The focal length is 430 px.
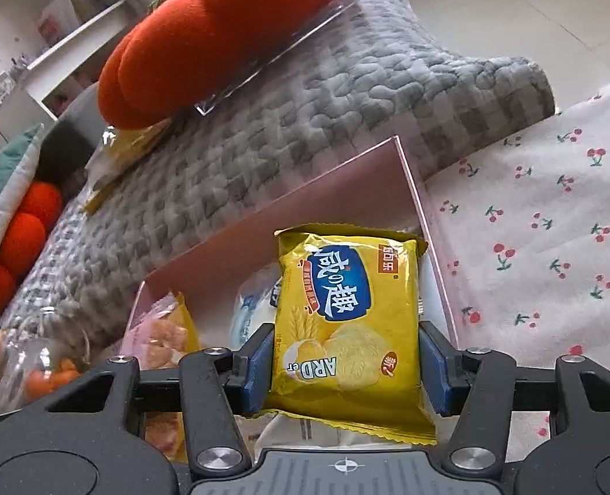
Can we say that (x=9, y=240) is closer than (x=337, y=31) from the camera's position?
No

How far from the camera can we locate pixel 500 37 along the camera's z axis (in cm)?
95.0

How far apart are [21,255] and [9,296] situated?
0.08 metres

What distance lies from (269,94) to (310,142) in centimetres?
9.7

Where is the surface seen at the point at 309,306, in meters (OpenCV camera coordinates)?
(0.001, 0.019, 0.136)

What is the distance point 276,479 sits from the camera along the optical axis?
5.5cm

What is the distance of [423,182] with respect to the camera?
0.29 m

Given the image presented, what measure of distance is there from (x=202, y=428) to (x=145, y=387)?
2.8cm

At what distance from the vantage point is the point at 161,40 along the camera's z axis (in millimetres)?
370

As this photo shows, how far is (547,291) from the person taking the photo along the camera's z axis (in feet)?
0.63

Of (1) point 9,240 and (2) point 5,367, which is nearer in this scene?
(2) point 5,367

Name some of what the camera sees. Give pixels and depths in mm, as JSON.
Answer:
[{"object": "yellow cracker packet", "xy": [352, 321], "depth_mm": 131}]

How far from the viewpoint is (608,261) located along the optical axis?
0.18 m

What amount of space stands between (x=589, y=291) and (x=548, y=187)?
75mm

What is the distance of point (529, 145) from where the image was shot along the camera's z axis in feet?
0.82

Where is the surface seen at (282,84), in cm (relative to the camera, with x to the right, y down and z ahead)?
(-2.2, -14.8, 37.5)

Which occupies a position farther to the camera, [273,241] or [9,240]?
[9,240]

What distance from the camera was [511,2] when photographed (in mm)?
1030
